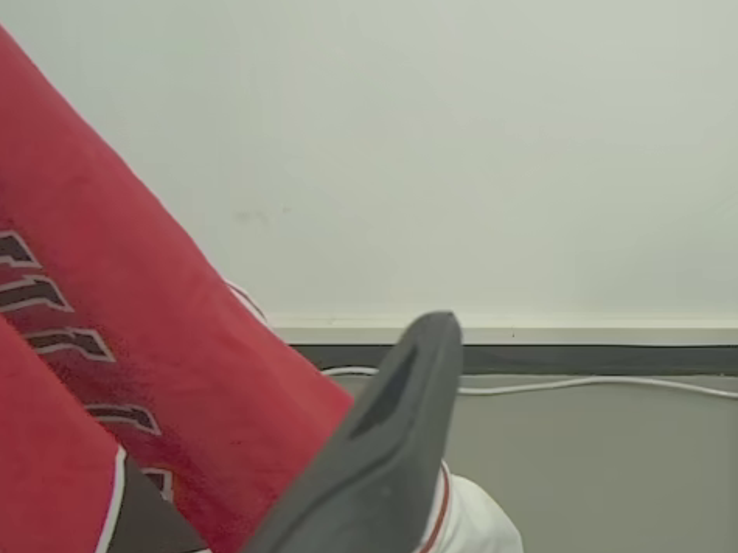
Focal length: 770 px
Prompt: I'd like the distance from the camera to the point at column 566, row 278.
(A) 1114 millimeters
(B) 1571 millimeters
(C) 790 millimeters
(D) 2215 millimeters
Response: C

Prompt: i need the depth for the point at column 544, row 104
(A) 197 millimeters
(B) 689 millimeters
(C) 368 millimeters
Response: B

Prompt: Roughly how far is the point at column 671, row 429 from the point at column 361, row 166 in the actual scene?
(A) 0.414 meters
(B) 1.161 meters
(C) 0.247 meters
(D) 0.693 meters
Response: A

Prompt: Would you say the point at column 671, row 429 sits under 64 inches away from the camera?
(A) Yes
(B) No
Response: A

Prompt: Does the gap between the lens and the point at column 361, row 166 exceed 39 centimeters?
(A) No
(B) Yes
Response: B

